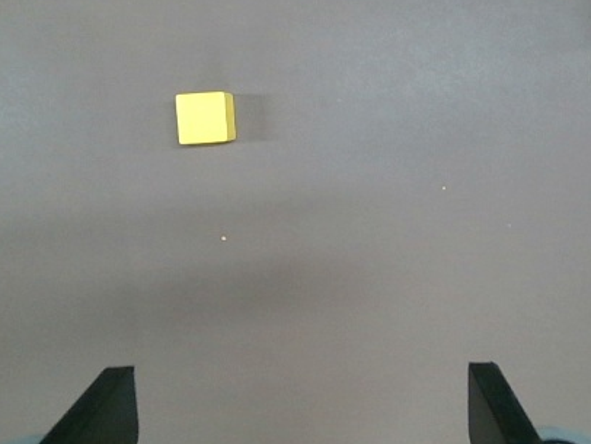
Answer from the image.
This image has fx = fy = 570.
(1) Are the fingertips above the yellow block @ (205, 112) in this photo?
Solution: no
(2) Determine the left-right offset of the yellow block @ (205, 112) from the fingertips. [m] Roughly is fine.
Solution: left 0.12
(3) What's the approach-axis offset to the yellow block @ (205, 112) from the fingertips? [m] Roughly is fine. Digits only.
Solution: 0.41
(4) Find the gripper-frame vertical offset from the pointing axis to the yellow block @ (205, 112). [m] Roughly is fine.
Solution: up 0.07
